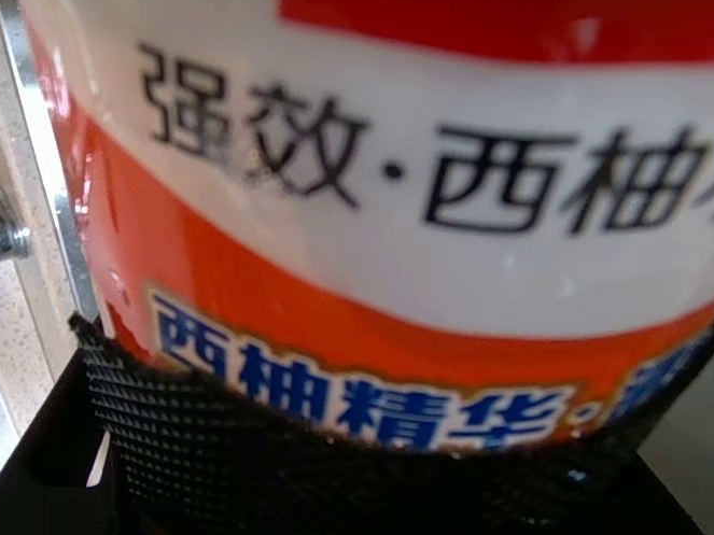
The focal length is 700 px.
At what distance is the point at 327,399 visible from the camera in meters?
0.061

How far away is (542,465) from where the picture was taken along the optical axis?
0.070m

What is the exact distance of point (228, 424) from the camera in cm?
6.5

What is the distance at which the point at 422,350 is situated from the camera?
5.8 cm

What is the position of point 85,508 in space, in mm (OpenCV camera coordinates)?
(-33, 29, 80)

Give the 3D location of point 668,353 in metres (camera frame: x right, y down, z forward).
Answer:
(0.027, 0.008, 0.065)

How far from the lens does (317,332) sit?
57 mm

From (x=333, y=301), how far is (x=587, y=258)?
0.019 m

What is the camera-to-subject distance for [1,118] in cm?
37.1

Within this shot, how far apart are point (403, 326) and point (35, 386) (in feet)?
1.891

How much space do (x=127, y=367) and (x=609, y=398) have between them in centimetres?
4.6

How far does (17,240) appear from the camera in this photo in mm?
418

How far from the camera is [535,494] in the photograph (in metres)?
0.072

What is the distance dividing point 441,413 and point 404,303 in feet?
0.042

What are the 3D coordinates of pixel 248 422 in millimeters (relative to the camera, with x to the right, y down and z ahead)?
(-10, 14, 64)

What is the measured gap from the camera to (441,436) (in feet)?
0.209
